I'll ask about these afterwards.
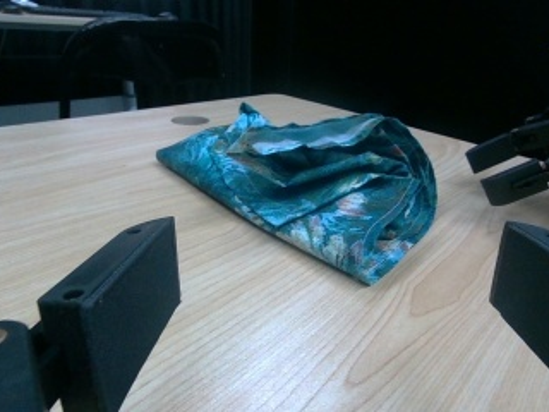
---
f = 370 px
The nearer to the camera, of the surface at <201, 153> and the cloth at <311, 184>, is the cloth at <311, 184>.
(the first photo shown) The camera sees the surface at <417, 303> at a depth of 198 millimetres.
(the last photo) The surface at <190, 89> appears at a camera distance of 1449 millimetres.
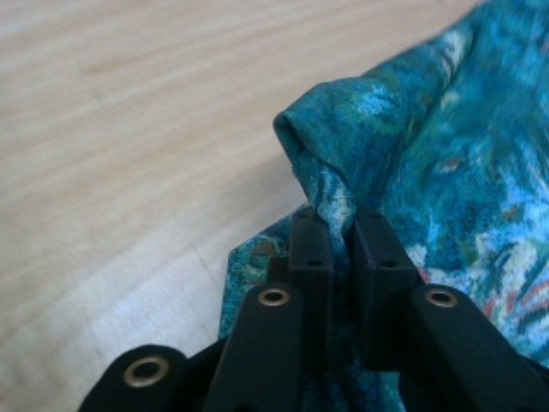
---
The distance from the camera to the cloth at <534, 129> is 131 millimetres.
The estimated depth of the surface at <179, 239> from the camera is 125 millimetres.
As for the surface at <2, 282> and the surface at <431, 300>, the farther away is the surface at <2, 282>.
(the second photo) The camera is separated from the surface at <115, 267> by 121 millimetres.
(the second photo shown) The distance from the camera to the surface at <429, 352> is 57 millimetres.
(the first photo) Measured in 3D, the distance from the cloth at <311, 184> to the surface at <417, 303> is 111 millimetres.
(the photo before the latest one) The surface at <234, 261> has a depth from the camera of 226 millimetres.
